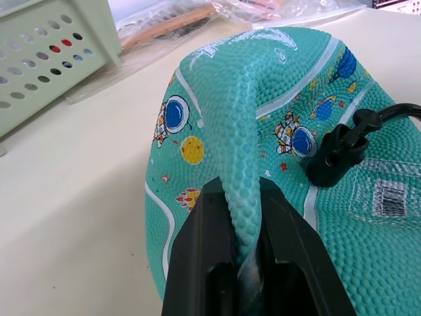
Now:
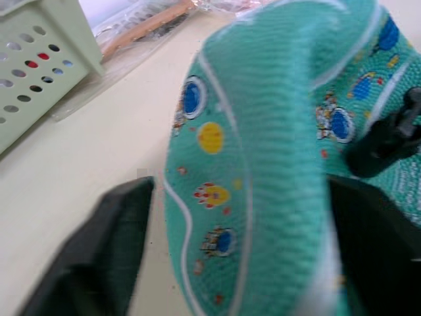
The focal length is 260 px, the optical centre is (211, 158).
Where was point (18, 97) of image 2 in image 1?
[39, 77]
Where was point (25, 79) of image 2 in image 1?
[48, 62]
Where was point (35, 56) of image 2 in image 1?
[59, 42]
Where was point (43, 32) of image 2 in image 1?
[70, 21]
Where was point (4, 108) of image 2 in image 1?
[25, 85]
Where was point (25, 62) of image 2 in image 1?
[50, 47]
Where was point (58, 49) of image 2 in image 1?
[81, 38]
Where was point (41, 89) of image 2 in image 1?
[60, 73]
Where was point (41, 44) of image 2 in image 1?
[66, 31]
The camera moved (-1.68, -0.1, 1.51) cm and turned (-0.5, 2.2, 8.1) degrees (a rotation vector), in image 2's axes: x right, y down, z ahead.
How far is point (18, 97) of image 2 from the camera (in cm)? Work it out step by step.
In image 1: (39, 77)
Lens distortion: small
With the camera's turn undone = (39, 77) rotated by (0.5, -2.2, -8.1) degrees = (14, 99)
Parallax in x = 14 - 18 = -4 px, too small to triangulate
Depth ≈ 26.0 cm
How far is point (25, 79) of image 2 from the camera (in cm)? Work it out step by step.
In image 1: (48, 62)
Lens distortion: small
With the camera's turn undone = (48, 62) rotated by (0.5, -2.2, -8.1) degrees = (21, 82)
Parallax in x = 21 - 25 = -4 px, too small to triangulate
Depth ≈ 26.1 cm
